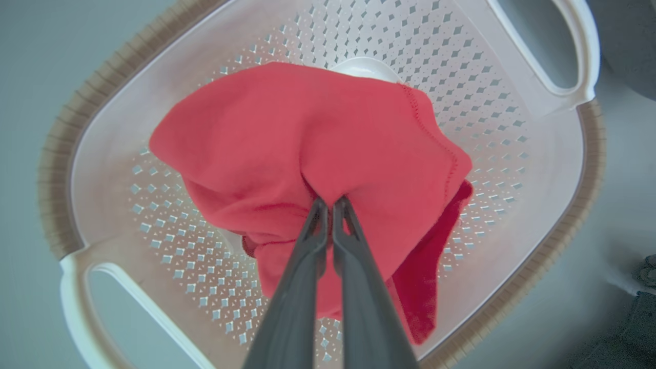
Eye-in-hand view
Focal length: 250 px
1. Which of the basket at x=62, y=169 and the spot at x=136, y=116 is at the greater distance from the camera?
spot at x=136, y=116
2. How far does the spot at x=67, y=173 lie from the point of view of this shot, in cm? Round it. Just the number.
13
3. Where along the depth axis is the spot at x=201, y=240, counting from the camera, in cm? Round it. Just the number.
22
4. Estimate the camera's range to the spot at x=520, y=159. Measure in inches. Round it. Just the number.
7
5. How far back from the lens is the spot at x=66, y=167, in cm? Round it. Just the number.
13
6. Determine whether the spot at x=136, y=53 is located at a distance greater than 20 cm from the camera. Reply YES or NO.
NO.
